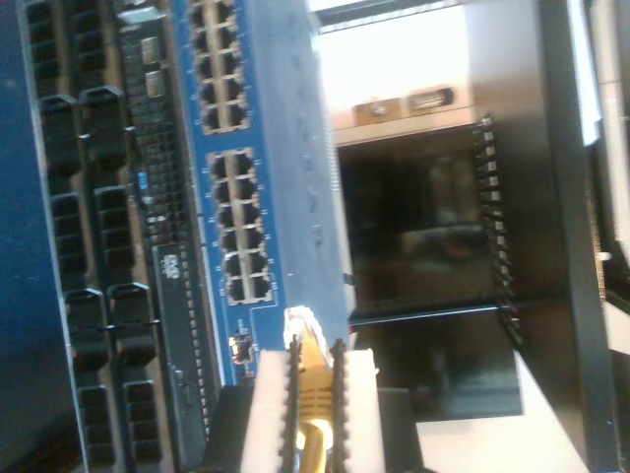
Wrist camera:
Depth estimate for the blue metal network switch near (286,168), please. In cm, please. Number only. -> 38.5
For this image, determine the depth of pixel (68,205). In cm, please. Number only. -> 34.7
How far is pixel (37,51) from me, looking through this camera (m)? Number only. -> 0.343
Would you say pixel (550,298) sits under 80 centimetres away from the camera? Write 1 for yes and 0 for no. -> 1
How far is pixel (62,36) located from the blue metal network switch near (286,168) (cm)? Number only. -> 14.8
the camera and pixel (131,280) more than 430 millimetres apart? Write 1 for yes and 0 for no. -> 0
